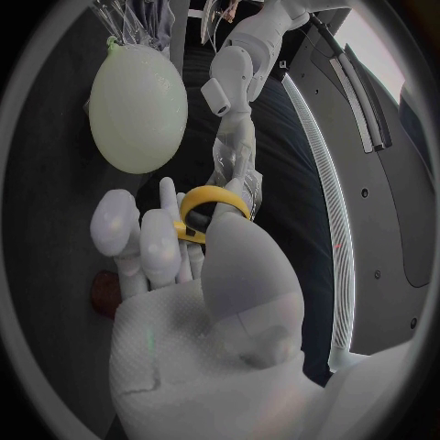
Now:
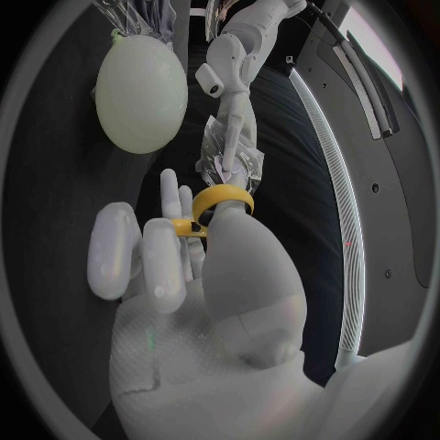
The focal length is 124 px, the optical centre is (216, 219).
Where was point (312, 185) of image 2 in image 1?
[302, 190]
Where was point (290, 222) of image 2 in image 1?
[281, 227]
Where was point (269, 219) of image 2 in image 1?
[261, 225]
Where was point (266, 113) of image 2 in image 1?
[258, 118]
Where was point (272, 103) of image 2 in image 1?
[265, 108]
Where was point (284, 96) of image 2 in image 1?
[277, 101]
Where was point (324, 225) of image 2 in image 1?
[315, 228]
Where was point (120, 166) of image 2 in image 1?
[115, 182]
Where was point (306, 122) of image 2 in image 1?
[298, 127]
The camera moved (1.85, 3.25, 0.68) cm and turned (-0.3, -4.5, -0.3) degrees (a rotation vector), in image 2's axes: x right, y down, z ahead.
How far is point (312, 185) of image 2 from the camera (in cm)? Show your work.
In image 1: (302, 190)
Lens distortion: too large to triangulate
Depth by eye ≈ 94.9 cm
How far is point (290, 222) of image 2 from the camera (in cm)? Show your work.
In image 1: (281, 227)
Lens distortion: too large to triangulate
Depth by eye ≈ 82.6 cm
